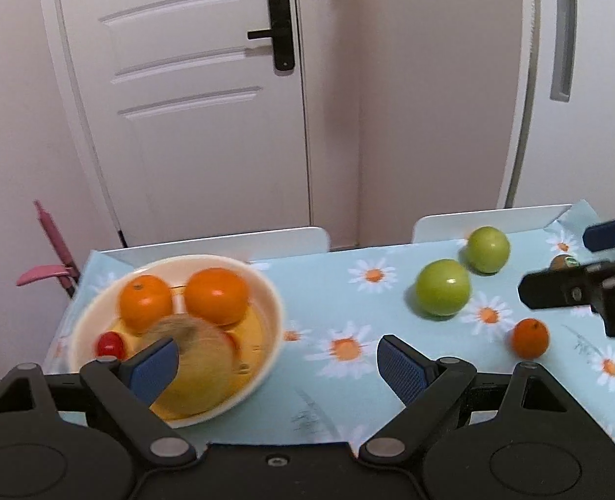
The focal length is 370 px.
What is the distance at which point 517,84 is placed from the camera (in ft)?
1.326

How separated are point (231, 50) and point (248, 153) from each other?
1.215ft

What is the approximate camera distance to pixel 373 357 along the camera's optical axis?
0.309 m

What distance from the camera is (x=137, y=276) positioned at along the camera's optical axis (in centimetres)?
35.9

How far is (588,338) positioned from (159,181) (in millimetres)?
1310

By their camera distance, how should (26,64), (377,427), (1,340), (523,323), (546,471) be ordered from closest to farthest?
(546,471) → (377,427) → (523,323) → (1,340) → (26,64)

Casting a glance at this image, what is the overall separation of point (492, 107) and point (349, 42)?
29.28 inches

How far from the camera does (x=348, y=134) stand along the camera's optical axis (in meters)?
1.245

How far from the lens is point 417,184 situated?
0.835 meters

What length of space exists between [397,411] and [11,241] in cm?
96.4

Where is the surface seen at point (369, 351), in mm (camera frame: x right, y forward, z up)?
(56, 315, -89)

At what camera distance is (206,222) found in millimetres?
1379

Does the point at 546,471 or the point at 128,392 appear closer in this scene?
the point at 546,471

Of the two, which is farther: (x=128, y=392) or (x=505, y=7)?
(x=505, y=7)

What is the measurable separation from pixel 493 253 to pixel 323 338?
0.210 m

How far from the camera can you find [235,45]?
1013 millimetres

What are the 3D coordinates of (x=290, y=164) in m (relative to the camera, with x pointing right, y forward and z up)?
(-0.058, 1.287, 0.305)

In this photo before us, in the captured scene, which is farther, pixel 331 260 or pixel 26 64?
pixel 26 64

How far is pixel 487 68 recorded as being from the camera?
0.461m

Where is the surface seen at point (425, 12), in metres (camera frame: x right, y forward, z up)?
(0.244, 0.588, 0.468)

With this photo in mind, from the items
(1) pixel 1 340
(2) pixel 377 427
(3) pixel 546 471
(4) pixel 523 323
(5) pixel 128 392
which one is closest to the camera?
(3) pixel 546 471

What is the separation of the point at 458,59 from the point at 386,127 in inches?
17.39

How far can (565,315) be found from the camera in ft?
1.077
